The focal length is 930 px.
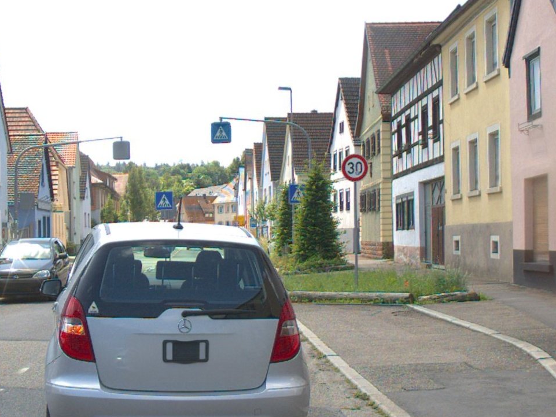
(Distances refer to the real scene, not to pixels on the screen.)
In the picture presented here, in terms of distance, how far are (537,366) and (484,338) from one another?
2.71 metres

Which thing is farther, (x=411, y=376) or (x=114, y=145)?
(x=114, y=145)

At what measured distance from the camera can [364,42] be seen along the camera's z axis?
161ft

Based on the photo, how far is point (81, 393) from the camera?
564cm

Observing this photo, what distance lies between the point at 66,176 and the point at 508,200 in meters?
44.6

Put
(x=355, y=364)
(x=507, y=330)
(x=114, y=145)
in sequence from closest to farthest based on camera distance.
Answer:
1. (x=355, y=364)
2. (x=507, y=330)
3. (x=114, y=145)

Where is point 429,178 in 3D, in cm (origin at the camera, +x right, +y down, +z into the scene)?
(527, -99, 3330)

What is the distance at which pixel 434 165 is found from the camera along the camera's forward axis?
32.5 metres

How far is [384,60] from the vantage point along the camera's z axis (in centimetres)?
4682

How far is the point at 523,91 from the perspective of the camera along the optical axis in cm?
2193

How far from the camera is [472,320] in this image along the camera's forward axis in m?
15.0

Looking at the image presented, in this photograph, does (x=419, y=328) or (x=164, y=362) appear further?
(x=419, y=328)

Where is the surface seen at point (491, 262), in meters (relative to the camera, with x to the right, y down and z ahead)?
(5.70, 1.39, 25.63)

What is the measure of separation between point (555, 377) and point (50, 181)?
4742 centimetres

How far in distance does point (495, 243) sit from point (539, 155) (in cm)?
493

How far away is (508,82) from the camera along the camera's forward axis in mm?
23743

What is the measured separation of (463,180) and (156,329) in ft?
77.8

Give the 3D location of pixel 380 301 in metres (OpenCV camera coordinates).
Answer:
(2.10, 1.83, 19.52)

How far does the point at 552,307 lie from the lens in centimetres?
1592

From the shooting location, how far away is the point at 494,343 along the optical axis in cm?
1253

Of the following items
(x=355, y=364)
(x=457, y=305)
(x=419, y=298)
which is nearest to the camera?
(x=355, y=364)

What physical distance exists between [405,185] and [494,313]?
22.4 meters

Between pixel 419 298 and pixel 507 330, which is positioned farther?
pixel 419 298
